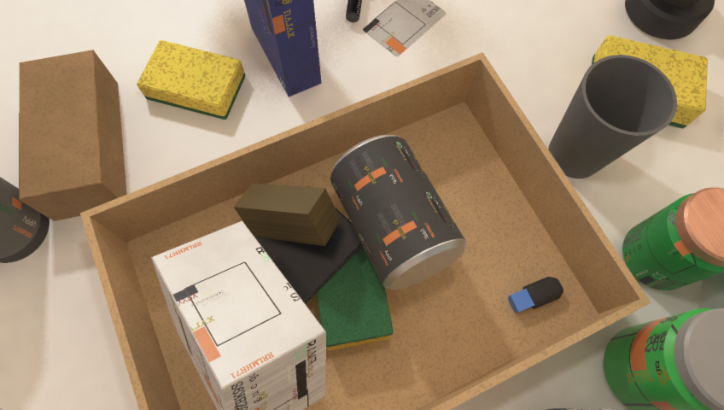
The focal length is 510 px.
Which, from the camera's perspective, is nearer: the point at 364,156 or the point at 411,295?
the point at 364,156

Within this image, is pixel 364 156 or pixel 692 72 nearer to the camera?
pixel 364 156

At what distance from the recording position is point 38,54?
0.560 meters

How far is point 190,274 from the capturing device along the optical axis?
1.105 feet

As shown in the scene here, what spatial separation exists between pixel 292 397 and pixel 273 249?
0.140 meters

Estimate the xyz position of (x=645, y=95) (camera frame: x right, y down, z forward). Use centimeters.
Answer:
(25.1, -9.7, 45.3)

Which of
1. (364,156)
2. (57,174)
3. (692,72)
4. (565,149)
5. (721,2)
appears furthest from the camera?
(721,2)

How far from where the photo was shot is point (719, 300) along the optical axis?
44.7cm

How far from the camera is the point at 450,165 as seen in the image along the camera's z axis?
0.518m

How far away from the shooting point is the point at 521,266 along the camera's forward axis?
48.1 centimetres

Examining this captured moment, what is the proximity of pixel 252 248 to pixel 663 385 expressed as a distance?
1.011ft

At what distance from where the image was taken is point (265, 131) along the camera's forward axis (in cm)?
53.1

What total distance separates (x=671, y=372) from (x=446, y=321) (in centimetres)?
17.5

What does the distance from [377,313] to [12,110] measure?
43.6cm

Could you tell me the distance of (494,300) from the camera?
1.539 ft

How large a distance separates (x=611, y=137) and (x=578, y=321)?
16.6 cm

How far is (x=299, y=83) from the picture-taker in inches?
20.97

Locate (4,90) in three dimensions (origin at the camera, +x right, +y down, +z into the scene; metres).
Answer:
(-0.379, -0.121, 0.543)

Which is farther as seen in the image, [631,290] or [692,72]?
[692,72]

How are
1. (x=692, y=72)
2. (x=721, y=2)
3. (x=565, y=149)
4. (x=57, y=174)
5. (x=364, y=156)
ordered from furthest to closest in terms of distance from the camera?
(x=721, y=2)
(x=692, y=72)
(x=565, y=149)
(x=57, y=174)
(x=364, y=156)

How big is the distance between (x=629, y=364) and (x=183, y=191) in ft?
1.296

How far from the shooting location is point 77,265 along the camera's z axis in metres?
0.477

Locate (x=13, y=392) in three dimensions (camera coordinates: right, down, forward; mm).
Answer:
(-298, 160, 436)
